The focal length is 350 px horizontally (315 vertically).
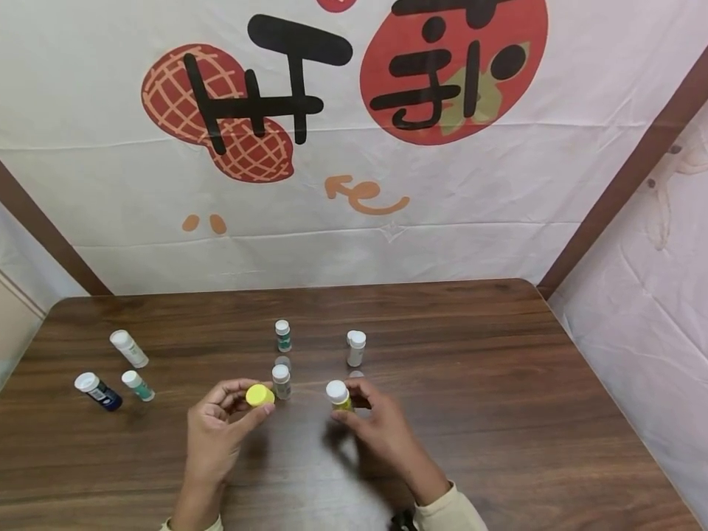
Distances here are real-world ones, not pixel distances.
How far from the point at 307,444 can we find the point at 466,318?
396 mm

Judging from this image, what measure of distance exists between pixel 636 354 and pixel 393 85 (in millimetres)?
608

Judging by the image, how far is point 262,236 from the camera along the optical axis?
617 mm

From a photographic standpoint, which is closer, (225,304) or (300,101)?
(300,101)

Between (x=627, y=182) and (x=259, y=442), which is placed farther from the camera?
(x=627, y=182)

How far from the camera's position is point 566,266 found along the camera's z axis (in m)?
0.78

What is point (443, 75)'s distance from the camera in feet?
1.52

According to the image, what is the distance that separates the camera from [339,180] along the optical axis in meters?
0.56

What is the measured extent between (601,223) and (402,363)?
1.527ft

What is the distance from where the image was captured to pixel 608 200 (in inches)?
25.71

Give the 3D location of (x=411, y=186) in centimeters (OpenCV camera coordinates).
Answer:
(9.3, -14.5, 59.2)

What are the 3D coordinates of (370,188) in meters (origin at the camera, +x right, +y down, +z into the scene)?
(0.026, -0.140, 0.581)

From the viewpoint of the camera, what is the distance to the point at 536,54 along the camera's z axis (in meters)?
0.47

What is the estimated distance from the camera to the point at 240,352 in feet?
2.04

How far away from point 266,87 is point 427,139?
240 mm

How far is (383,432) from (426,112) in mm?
461

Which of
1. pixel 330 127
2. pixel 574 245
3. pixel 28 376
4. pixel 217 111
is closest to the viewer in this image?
pixel 217 111

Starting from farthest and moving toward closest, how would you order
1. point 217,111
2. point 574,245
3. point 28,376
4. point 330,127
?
point 574,245, point 28,376, point 330,127, point 217,111

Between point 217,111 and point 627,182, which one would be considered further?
point 627,182

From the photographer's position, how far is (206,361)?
60.1 cm

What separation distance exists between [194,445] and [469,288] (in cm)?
62.2

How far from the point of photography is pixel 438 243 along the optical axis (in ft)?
2.32

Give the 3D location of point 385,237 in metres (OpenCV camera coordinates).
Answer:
(0.059, -0.060, 0.673)
